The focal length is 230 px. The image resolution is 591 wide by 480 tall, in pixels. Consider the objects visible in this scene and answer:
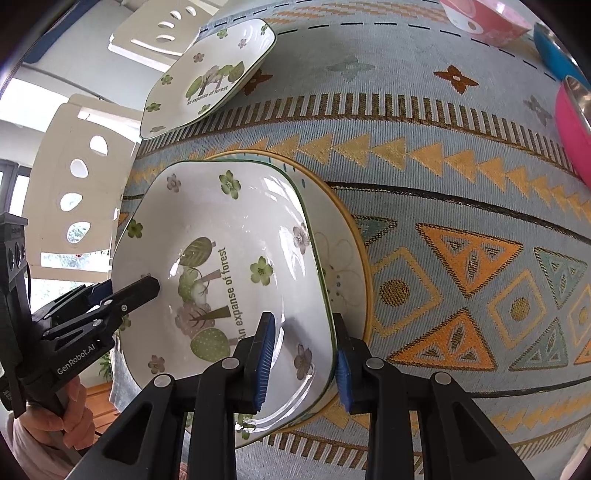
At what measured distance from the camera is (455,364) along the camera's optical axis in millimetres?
109

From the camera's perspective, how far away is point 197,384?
0.070 m

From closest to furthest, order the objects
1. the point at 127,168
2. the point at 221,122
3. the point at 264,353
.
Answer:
1. the point at 264,353
2. the point at 221,122
3. the point at 127,168

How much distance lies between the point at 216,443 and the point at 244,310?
9.8 centimetres

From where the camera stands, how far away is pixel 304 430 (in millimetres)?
140

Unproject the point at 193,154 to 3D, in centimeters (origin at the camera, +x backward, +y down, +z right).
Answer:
(-19.0, -10.4, -10.2)

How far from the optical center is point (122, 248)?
0.146 metres

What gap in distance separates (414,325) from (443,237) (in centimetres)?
5.6

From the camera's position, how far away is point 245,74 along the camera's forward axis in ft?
0.452

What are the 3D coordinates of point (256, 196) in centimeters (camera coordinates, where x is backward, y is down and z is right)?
(-12.2, -3.6, -2.3)

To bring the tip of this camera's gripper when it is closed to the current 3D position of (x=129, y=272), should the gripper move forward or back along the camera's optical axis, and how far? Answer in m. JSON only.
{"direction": "forward", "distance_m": 0.022}

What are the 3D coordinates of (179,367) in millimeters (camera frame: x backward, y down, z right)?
(-147, 83, -92)

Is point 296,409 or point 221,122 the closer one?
point 296,409

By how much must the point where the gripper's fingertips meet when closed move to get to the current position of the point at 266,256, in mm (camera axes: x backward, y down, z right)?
(-3, -39, -20)

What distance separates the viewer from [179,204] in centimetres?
14.6

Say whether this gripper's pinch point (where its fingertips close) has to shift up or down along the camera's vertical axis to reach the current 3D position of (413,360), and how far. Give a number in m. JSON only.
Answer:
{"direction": "down", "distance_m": 0.025}

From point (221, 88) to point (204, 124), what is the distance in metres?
0.047

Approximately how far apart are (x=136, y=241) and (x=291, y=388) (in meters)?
0.158

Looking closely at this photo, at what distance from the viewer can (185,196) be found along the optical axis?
143 millimetres

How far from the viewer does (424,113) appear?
12.2cm

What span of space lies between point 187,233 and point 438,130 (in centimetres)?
19.8

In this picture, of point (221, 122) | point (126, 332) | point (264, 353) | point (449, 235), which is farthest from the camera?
point (221, 122)

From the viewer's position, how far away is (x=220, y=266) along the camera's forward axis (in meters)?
0.145

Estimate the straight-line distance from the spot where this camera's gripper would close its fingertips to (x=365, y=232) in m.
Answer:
0.068

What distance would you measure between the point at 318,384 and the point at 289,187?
93 mm

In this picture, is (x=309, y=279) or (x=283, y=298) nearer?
(x=309, y=279)

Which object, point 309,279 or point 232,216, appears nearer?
point 309,279
